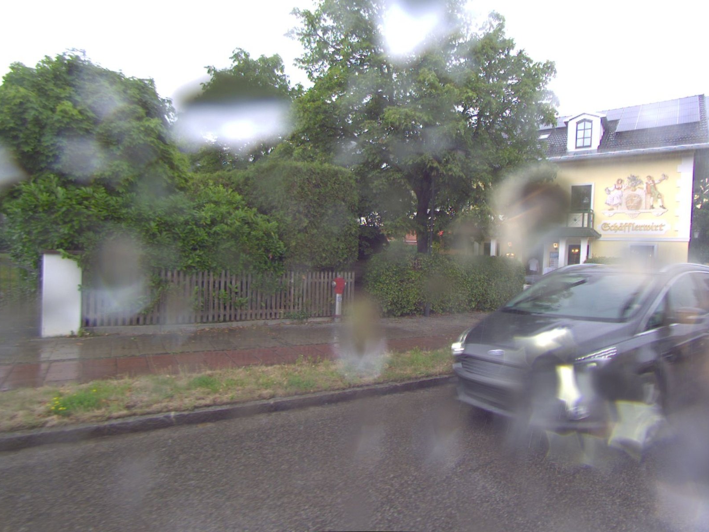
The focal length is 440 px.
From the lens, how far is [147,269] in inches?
307

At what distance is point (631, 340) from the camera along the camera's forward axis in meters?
3.96

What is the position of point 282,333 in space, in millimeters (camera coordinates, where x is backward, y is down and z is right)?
(-9268, 1360, -1505)

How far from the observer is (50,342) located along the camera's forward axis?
6.99 metres

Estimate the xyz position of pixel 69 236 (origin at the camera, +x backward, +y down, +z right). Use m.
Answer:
(-7.17, -0.45, -4.57)

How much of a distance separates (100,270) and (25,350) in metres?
1.56

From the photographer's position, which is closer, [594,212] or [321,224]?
[321,224]

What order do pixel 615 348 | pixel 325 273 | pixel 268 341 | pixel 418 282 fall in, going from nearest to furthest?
pixel 615 348 → pixel 268 341 → pixel 325 273 → pixel 418 282

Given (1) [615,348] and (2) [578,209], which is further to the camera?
(2) [578,209]

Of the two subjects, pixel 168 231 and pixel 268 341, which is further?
pixel 268 341

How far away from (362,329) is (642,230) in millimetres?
18091

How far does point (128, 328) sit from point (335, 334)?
376 cm

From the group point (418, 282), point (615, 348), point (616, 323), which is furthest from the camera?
point (418, 282)

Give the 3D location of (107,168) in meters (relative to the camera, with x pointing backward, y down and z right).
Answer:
(-7.22, -1.51, -3.99)

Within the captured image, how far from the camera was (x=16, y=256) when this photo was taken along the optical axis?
7.77 metres

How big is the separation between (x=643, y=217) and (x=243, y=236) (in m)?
19.9

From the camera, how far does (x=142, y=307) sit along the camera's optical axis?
7804 millimetres

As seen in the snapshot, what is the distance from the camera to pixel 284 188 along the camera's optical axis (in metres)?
8.97

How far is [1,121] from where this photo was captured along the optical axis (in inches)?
266

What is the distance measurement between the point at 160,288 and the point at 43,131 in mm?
2895

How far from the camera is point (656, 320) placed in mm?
4141

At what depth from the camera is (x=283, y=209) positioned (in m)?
9.09

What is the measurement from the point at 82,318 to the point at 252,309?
290 cm
